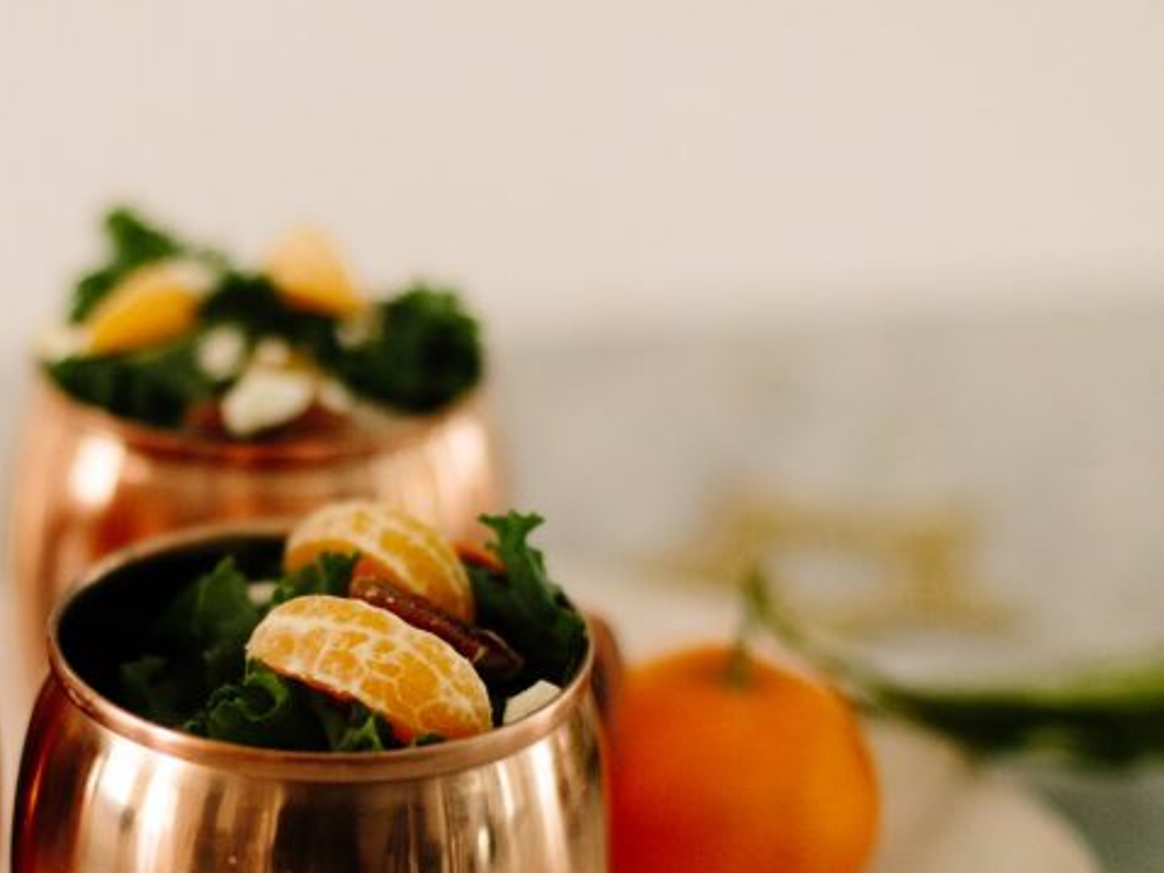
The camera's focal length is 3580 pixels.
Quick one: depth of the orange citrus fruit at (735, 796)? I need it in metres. 0.590 m
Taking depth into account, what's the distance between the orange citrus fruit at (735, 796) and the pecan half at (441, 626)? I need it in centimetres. 9.5 cm
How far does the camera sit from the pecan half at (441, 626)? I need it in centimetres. 51.5 cm
